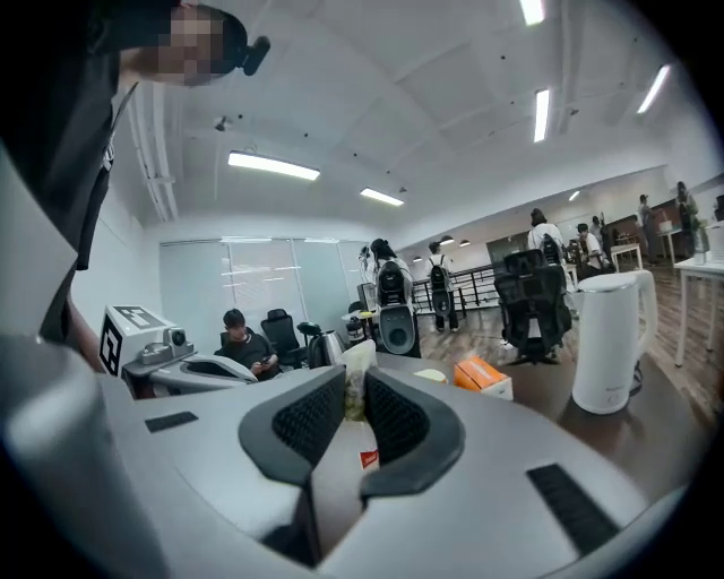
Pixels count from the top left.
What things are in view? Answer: White kettle, orange and white box, office chairs, people, tables, ceiling lights
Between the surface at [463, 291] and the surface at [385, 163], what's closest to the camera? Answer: For the surface at [463, 291] versus the surface at [385, 163], closer to the camera is the surface at [385, 163].
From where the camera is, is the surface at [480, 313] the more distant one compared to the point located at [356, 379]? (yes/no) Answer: Yes.
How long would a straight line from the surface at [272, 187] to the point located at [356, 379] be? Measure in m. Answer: The vector from the surface at [272, 187] to the point located at [356, 379] has a length of 3.96 metres.
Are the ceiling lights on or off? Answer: On
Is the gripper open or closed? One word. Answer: Closed
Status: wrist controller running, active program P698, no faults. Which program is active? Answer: P698
